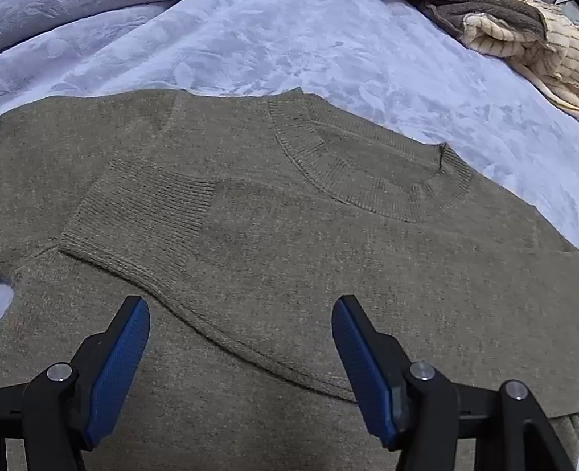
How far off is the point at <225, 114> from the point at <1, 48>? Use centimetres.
27.9 cm
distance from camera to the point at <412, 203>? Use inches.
9.9 in
